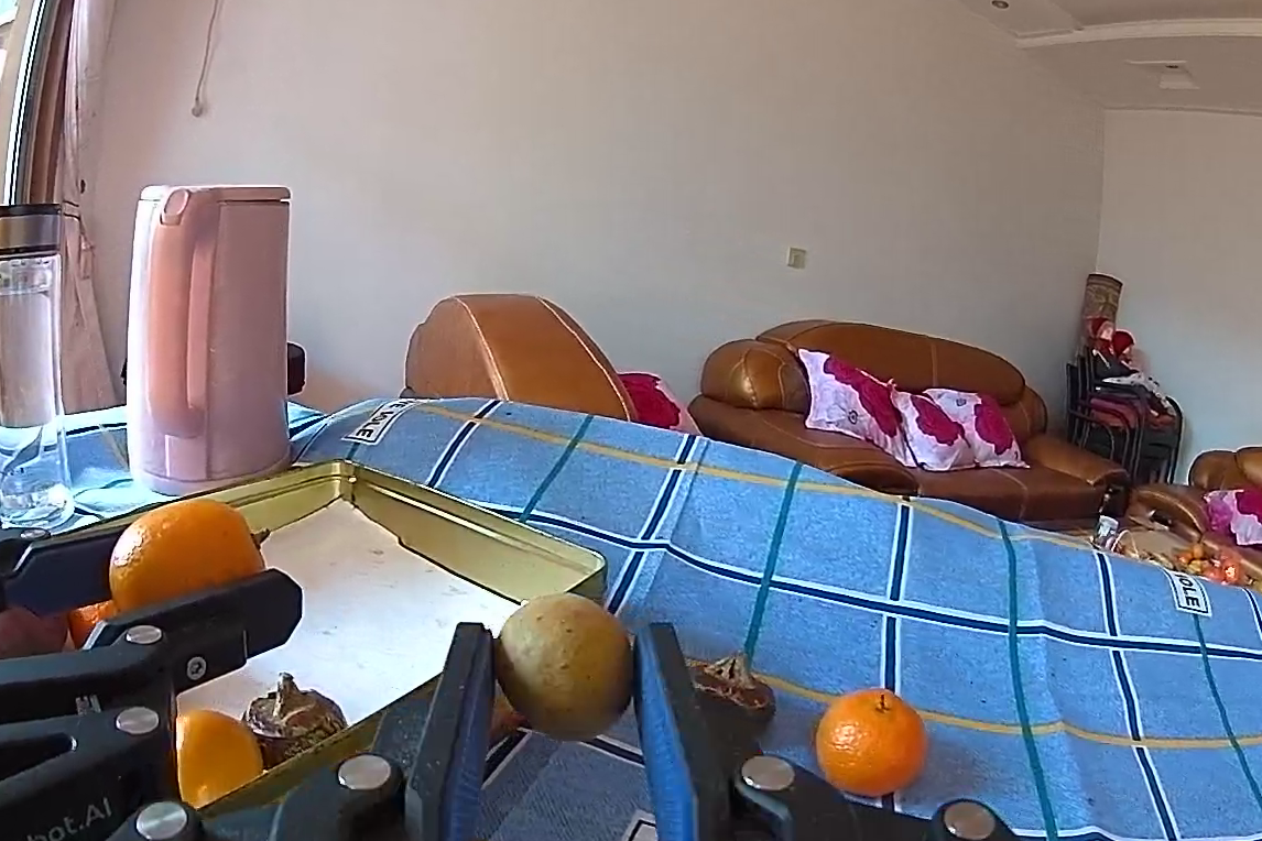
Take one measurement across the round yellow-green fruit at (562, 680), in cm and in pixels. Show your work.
Real size ≈ 2.6 cm
Opposite edges: (561, 740), (565, 592)
Size in the image = sqrt((565 - 561)^2 + (740 - 592)^2) = 148 px
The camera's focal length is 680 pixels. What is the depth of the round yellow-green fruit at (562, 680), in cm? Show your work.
Depth = focal length * real size / size in the image = 680 * 2.6 / 148 = 11.9 cm
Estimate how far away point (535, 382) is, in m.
1.35
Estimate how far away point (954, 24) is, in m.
2.56
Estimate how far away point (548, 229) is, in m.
2.49
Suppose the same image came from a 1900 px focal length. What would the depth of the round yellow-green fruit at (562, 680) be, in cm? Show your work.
Depth = focal length * real size / size in the image = 1900 * 2.6 / 148 = 33.4 cm
